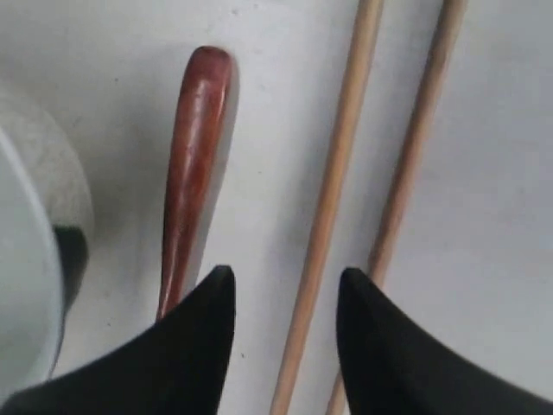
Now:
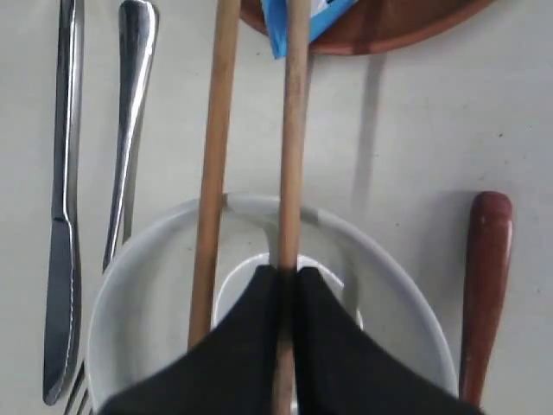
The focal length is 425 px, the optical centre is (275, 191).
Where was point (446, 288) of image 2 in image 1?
[167, 162]
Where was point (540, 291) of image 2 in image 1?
[262, 174]
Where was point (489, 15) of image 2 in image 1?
out of view
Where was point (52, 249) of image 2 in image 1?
out of view
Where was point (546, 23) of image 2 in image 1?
out of view
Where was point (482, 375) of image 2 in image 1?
[188, 258]
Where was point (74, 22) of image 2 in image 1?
out of view
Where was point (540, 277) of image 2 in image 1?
[263, 159]
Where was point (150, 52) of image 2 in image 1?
out of view
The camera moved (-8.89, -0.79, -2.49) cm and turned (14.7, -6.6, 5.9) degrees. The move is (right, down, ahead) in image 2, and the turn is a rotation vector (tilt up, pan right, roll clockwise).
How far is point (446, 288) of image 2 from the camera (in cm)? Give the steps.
Match in image 1: (167, 162)
Lens distortion: small
With the camera's turn undone = (167, 162) rotated by (-14.7, 6.6, -5.9) degrees = (220, 280)
Parallax in x = 220 - 446 = -226 px
Pixels from centre = 220 - 275 = -55 px
Depth = (focal length * move right - pixels from centre * move ahead) / parallax = (425 * (-8.89) - (-55) * (-2.49)) / (-226) = (-3778.25 - 136.95) / (-226) = -3915.2 / (-226) = 17.3 cm
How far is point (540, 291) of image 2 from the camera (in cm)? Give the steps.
Match in image 1: (262, 174)
Lens distortion: small
With the camera's turn undone = (262, 174) rotated by (-14.7, 6.6, -5.9) degrees = (316, 283)
Parallax in x = 316 - 540 = -224 px
Pixels from centre = 316 - 275 = 41 px
Depth = (focal length * move right - pixels from centre * move ahead) / parallax = (425 * (-8.89) - 41 * (-2.49)) / (-224) = (-3778.25 - (-102.09)) / (-224) = -3676.16 / (-224) = 16.4 cm
